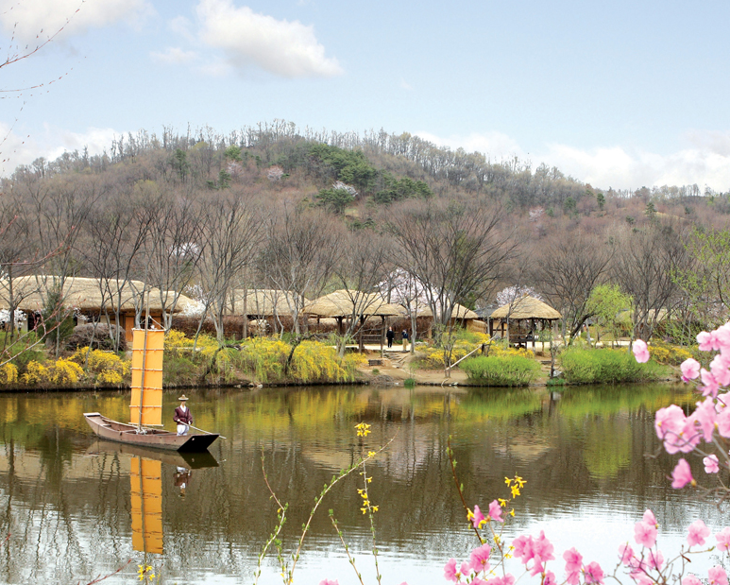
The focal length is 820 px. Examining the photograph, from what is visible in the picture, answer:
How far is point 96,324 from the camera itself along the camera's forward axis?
1242 inches

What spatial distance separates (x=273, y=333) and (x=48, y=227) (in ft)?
39.9

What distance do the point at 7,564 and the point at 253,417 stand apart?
42.0 feet

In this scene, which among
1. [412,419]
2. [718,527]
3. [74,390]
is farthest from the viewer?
[74,390]

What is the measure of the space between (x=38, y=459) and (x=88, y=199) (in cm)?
2202

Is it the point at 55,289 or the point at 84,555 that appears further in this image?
the point at 55,289

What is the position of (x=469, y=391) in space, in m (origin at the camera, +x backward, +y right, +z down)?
(-30.31, 3.84, 3.68)

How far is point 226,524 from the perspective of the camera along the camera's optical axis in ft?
32.6

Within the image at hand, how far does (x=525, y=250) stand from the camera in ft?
177

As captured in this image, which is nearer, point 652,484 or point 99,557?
point 99,557

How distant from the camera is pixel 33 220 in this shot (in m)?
31.6

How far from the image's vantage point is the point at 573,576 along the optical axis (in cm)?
245

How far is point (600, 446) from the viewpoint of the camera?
17.3 m

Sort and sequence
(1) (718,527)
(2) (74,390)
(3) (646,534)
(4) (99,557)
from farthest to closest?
(2) (74,390) → (1) (718,527) → (4) (99,557) → (3) (646,534)

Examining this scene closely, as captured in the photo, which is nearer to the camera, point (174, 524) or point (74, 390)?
point (174, 524)

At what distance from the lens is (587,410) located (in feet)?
80.4

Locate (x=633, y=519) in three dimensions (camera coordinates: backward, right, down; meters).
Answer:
(-10.73, 3.49, 2.96)

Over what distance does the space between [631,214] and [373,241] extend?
45.9m

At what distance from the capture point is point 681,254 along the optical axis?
47.3 meters

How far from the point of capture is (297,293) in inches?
1363

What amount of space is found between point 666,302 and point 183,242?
2812cm

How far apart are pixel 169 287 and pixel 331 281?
15468 millimetres

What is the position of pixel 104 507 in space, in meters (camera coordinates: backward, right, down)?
(-10.70, -3.53, 2.90)
